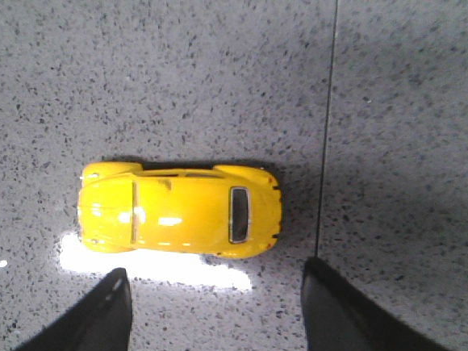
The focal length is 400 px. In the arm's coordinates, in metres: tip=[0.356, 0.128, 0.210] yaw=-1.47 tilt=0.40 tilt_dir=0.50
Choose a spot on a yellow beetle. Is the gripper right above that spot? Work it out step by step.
Yellow beetle: at (221, 211)
Going straight down, the gripper lands at: (247, 252)
Error right in the picture ≈ -0.011 m
Error up in the picture ≈ 0.020 m
Picture right, in the arm's axes = (cos(yaw), sin(yaw)) = (cos(-1.47), sin(-1.47)) = (0.101, -0.995)
Picture up, in the arm's axes = (-sin(yaw), cos(yaw)) = (0.995, 0.101)
Move = error right * picture right + error up * picture up = -0.011 * (0.101, -0.995) + 0.020 * (0.995, 0.101) = (0.019, 0.013) m
Goal = tip + move = (0.356, 0.128) + (0.019, 0.013) = (0.375, 0.141) m
Length of the move = sqrt(0.019^2 + 0.013^2) = 0.023 m
Lined up (within 0.02 m)? 0.023 >= 0.02, so no
